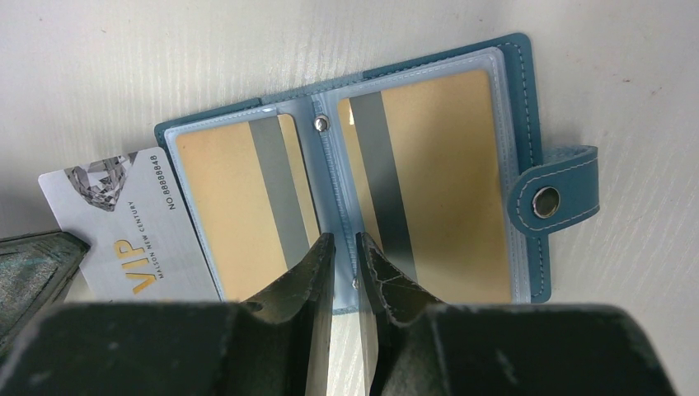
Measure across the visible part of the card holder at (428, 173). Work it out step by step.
Actual span ≈ 15.8 cm
Edges: (203, 249), (595, 151)
Span in pixels = √((595 − 203)² + (249 − 151)²) = 404 px
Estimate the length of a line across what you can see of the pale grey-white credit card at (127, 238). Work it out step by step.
Actual span ≈ 4.9 cm
Edges: (88, 253), (187, 216)
Span in pixels = √((187 − 88)² + (253 − 216)²) = 106 px
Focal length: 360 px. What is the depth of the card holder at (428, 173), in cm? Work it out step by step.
Depth = focal length × actual span / span in pixels = 360 × 15.8 / 404 = 14.1 cm
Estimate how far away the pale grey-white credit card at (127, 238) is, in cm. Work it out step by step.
Depth = focal length × actual span / span in pixels = 360 × 4.9 / 106 = 16.6 cm
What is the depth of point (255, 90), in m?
0.149
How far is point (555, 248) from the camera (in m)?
0.139
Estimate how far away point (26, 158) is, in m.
0.192
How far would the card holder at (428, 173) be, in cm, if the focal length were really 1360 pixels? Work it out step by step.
Depth = focal length × actual span / span in pixels = 1360 × 15.8 / 404 = 53.2 cm
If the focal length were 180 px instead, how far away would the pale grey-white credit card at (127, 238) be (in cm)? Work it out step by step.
Depth = focal length × actual span / span in pixels = 180 × 4.9 / 106 = 8.3 cm
